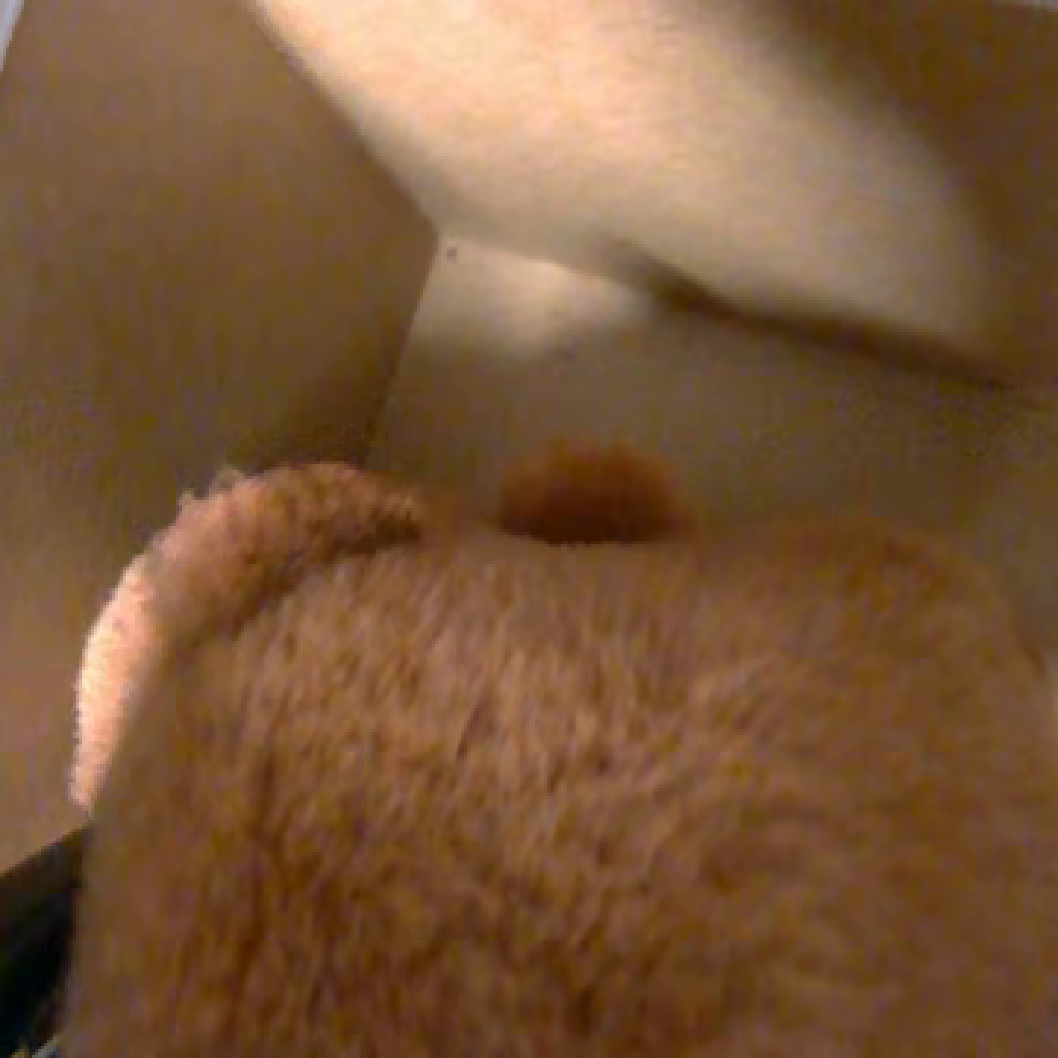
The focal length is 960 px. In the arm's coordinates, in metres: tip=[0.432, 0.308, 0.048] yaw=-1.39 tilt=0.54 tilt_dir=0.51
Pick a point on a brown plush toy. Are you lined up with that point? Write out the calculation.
Brown plush toy: at (548, 797)
Going straight down, the gripper lands at: (541, 875)
Gap right in the picture ≈ 0.009 m
Gap up in the picture ≈ 0.015 m
Picture right, in the arm's axes = (cos(yaw), sin(yaw)) = (cos(-1.39), sin(-1.39)) = (0.180, -0.984)
Picture up, in the arm's axes = (-sin(yaw), cos(yaw)) = (0.984, 0.180)
Move = gap right × picture right + gap up × picture up = 0.009 × (0.180, -0.984) + 0.015 × (0.984, 0.180) = (0.016, -0.006) m
Target = tip + move = (0.432, 0.308) + (0.016, -0.006) = (0.448, 0.302) m
Distance to move = √(0.016² + (-0.006)²) = 0.017 m
Lined up (within 0.02 m)? 0.017 < 0.02, so yes
